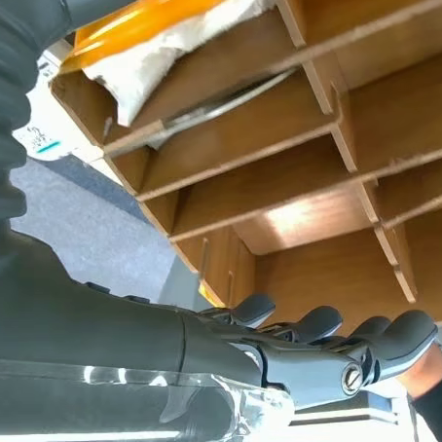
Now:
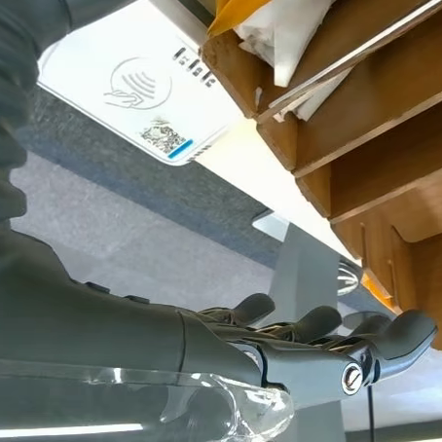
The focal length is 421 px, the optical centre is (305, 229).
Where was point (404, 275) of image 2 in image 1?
[244, 284]
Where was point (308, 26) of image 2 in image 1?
[151, 78]
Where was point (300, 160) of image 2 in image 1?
[142, 186]
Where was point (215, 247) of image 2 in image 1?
[122, 216]
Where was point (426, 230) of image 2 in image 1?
[270, 246]
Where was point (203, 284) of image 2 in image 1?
[107, 253]
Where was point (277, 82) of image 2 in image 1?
[120, 121]
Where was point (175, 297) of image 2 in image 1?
[74, 264]
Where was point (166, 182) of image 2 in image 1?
hidden
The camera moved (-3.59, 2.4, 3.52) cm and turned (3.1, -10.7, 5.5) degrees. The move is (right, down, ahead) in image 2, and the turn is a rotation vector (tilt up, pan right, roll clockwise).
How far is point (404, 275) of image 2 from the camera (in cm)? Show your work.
Same point in image 1: (244, 284)
Lens distortion: small
With the camera's turn undone = (244, 284) rotated by (-3.1, 10.7, -5.5) degrees = (329, 309)
Disparity in x = 329 − 404 = -75 px
Pixels from centre = 329 − 305 = 24 px
Depth = (focal length × move right − pixels from centre × move ahead) ÷ disparity = (421 × (-3.59) − 24 × 3.52) ÷ (-75) = (-1511.39 − 84.48) ÷ (-75) = -1595.87 ÷ (-75) = 21.3 cm
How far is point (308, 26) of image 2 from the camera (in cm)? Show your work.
Same point in image 1: (151, 78)
Lens distortion: small
With the camera's turn undone = (151, 78) rotated by (-3.1, 10.7, -5.5) degrees = (225, 121)
Disparity in y = 121 − 26 = 95 px
Pixels from centre = 121 − 229 = -108 px
Depth = (focal length × move down − pixels from centre × move ahead) ÷ disparity = (421 × 2.4 − (-108) × 3.52) ÷ 95 = (1010.4 − (-380.16)) ÷ 95 = 1390.56 ÷ 95 = 14.6 cm
